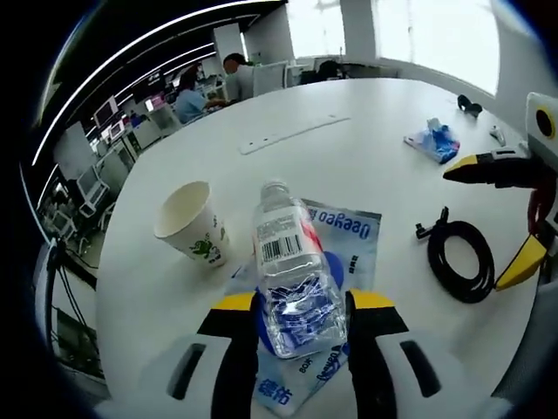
range to the bottle seen at [291, 271]:
11.1cm
camera range to pixel [258, 143]:
38.4cm
lens-to-pixel [367, 295] distance:
9.1cm
distance from camera to pixel [173, 186]:
33.8cm
